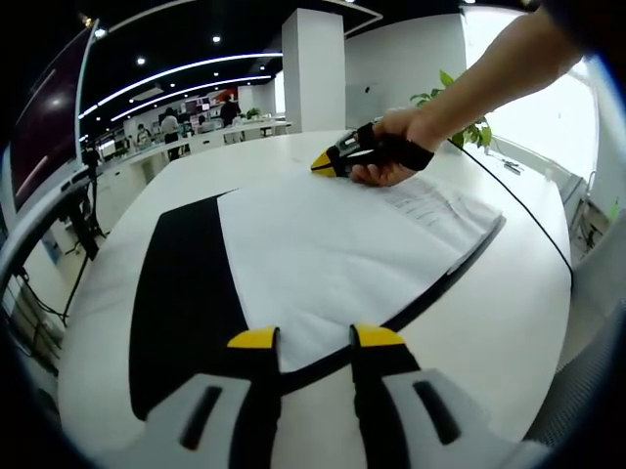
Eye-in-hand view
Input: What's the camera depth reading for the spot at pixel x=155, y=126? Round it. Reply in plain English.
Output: 12 feet, roughly.
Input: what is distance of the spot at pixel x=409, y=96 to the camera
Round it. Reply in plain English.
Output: 7 feet from the camera.
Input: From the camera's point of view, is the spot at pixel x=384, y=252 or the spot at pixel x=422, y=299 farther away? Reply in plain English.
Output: The spot at pixel x=384, y=252, by depth.
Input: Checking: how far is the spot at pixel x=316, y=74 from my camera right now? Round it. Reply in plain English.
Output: Estimated at 7 feet.
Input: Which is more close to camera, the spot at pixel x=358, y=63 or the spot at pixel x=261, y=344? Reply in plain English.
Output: Going with the spot at pixel x=261, y=344.
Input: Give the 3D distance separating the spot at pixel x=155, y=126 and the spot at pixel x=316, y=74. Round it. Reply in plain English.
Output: roughly 15 feet
